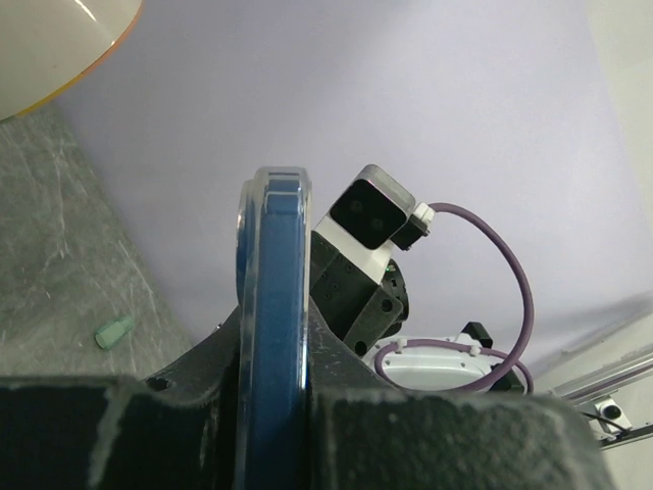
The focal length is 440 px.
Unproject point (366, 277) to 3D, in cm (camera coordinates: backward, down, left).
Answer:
(-28.0, 2.0, -2.5)

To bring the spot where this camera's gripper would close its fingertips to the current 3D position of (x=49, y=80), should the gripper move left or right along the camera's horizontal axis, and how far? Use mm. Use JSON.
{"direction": "left", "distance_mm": 242}

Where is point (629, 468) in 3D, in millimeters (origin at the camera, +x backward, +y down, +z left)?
(-1059, 520, -704)

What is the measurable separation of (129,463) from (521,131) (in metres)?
0.87

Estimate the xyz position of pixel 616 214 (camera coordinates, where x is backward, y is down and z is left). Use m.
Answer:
(-0.865, -0.057, -0.549)

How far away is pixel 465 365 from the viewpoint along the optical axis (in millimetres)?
466

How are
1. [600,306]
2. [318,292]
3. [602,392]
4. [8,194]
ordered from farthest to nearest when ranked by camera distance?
1. [600,306]
2. [602,392]
3. [8,194]
4. [318,292]

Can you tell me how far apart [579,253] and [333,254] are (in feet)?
2.53

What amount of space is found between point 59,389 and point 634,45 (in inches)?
40.76

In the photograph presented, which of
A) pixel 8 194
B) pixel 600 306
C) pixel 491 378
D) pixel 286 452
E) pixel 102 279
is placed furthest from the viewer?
pixel 600 306

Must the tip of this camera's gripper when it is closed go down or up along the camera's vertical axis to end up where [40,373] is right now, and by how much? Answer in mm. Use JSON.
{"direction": "down", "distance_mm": 109}

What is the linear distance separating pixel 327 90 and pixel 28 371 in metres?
0.59

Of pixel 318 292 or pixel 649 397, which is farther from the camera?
pixel 649 397

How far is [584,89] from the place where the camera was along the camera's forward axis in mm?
797

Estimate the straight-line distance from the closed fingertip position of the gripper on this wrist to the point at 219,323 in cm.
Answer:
71.4

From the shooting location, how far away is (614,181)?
847 mm

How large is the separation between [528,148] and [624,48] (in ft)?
0.81

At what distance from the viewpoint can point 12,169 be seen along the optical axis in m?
0.52

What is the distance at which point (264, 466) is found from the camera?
2.77 inches

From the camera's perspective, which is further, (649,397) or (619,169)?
(649,397)

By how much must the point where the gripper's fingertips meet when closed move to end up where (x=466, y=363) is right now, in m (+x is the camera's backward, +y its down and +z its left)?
(-0.320, 0.106, -0.161)

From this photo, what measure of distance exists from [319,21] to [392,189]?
0.56 m

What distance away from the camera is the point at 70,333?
48.5cm

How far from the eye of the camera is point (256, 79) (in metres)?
0.74

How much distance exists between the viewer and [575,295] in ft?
2.94

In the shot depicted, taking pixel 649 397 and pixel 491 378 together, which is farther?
pixel 649 397

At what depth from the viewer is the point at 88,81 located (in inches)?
29.05
